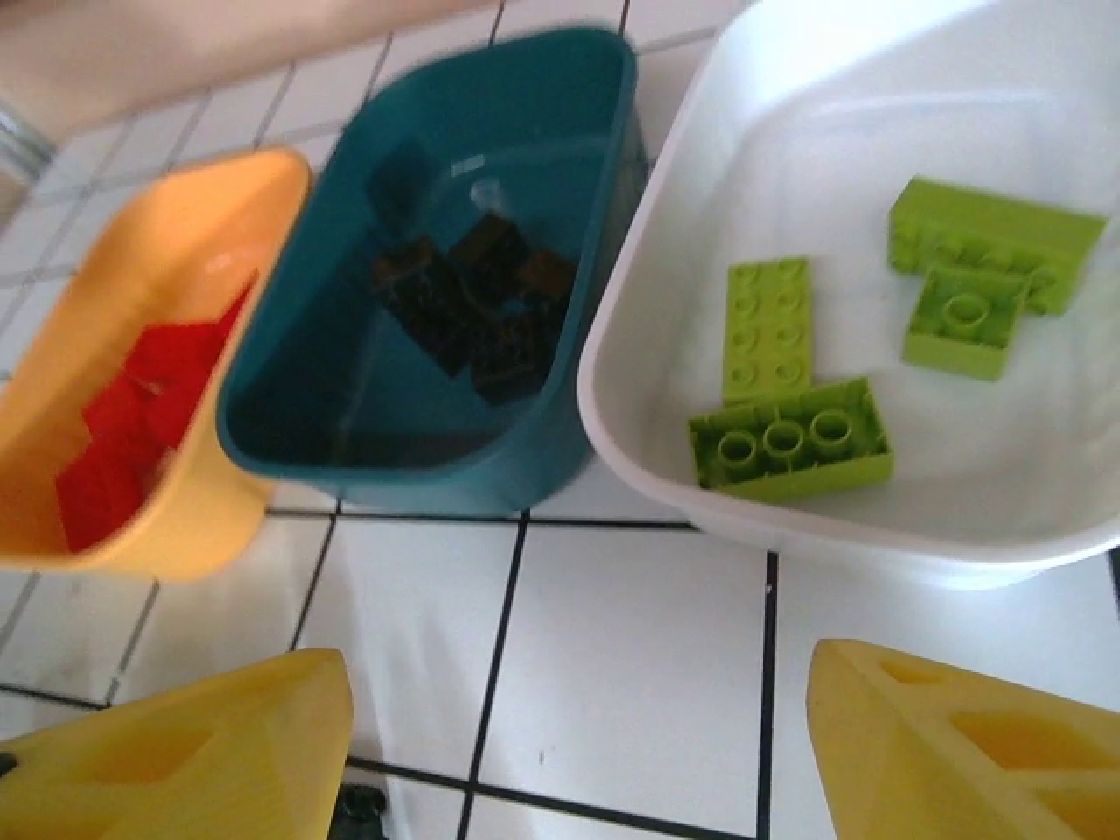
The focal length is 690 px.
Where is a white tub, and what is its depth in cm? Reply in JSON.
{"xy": [818, 104], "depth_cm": 31.9}
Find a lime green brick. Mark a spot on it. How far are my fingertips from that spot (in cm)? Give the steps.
Where the fingertips would meet: at (574, 682), depth ≈ 9.3 cm
Lime green brick: at (767, 331), depth ≈ 26.1 cm
Ahead = object depth − fingertip depth = 26.1 − 9.3 = 16.8 cm
Right of the fingertips ≈ 7.7 cm
Down from the fingertips ≈ -7.1 cm
Straight-line distance = √(ahead² + right² + down²) = √(16.8² + 7.7² + (-7.1)²) = 19.8 cm
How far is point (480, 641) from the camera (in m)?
0.269
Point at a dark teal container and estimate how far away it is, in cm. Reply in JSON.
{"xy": [518, 130], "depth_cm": 38.4}
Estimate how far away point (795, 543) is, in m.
0.216
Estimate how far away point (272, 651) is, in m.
0.303
